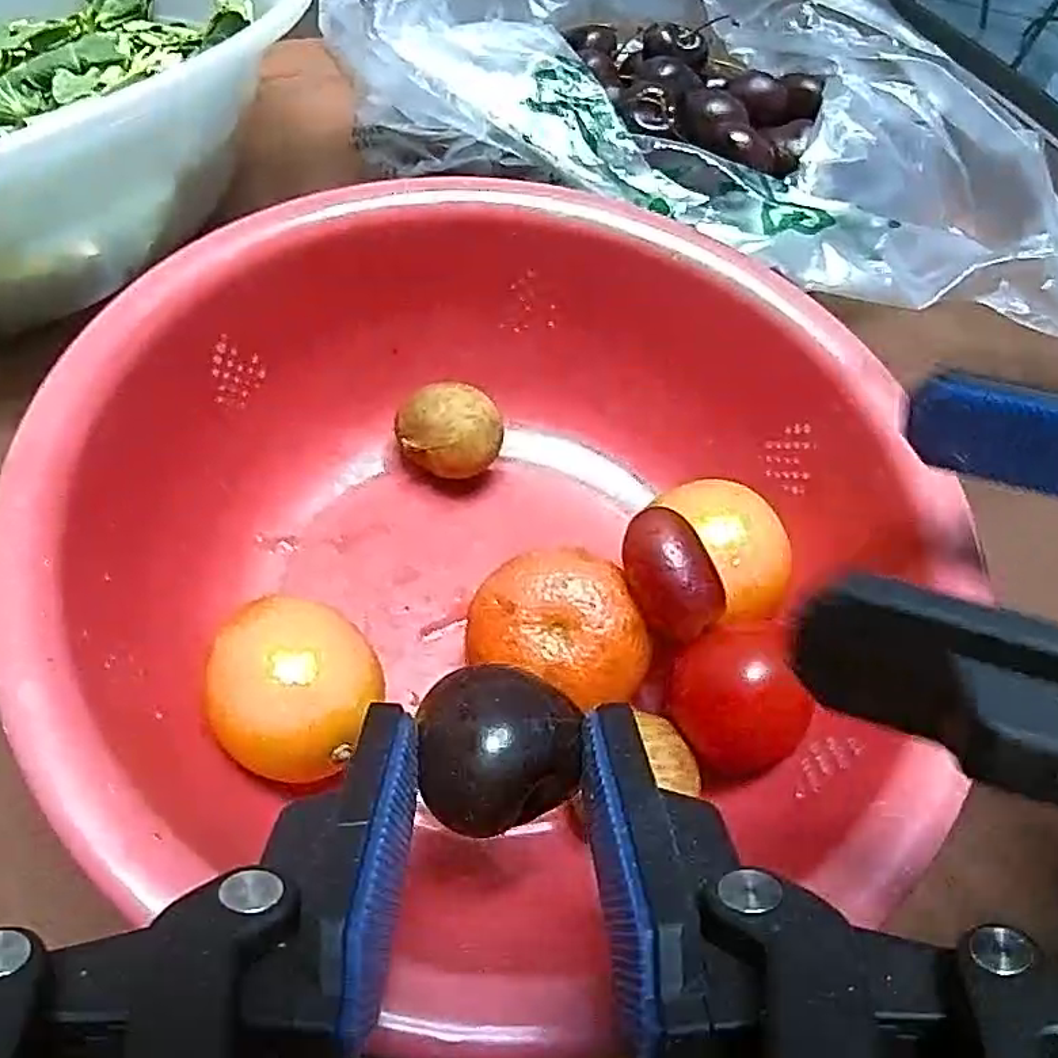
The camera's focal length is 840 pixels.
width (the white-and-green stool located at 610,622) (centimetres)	not in view
pixel of the tomato	739,697
small red plum pixel	670,574
red bowl (x, y)	143,465
